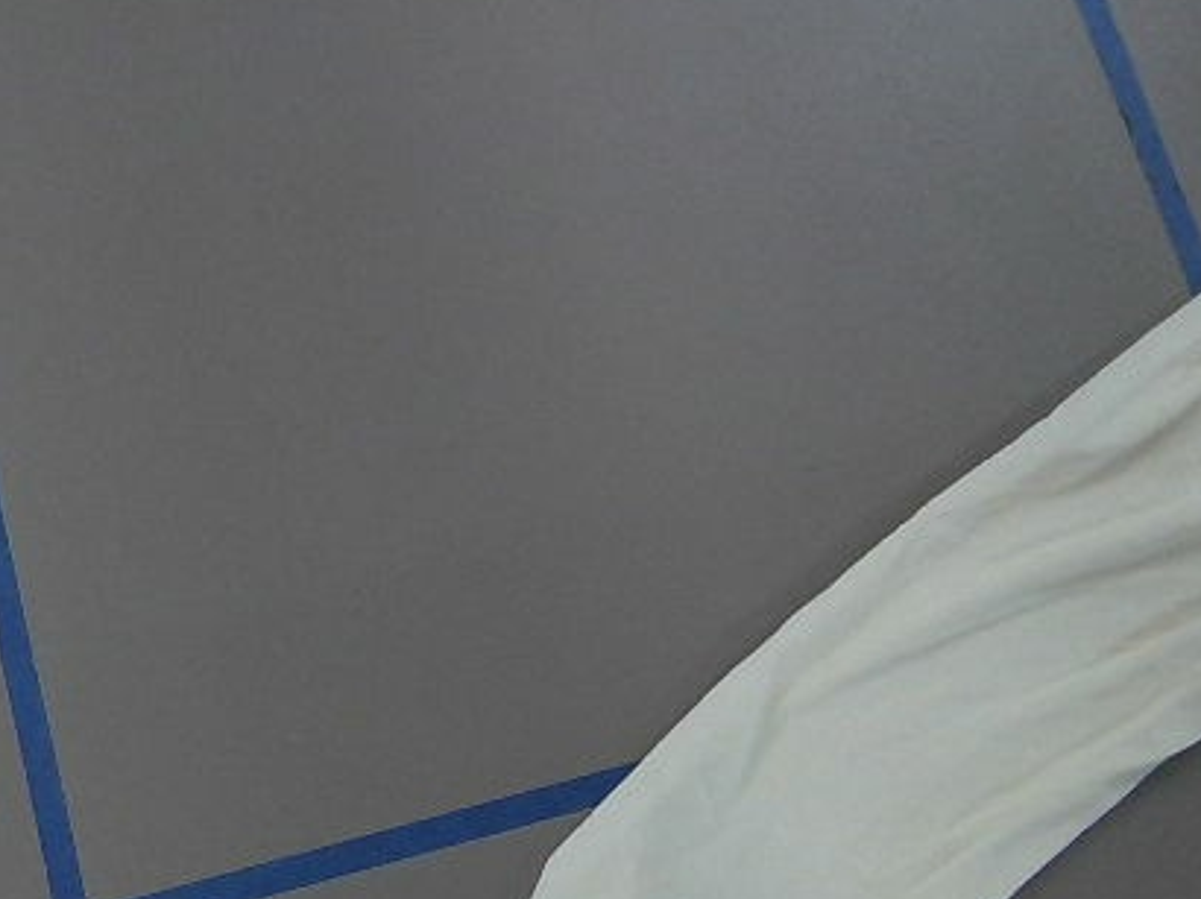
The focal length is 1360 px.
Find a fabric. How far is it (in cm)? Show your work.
Location: (1138, 563)
Edge pixels: (880, 546), (1108, 809)
Apparent span = √((1108 - 880)² + (809 - 546)²) = 348 px
Physical span ≈ 10.3 cm
Depth = focal length · physical span / apparent span = 1360 · 10.3 / 348 = 40.3 cm
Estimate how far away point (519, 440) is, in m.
0.44
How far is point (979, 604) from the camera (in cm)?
42.2
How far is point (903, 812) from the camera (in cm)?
41.1
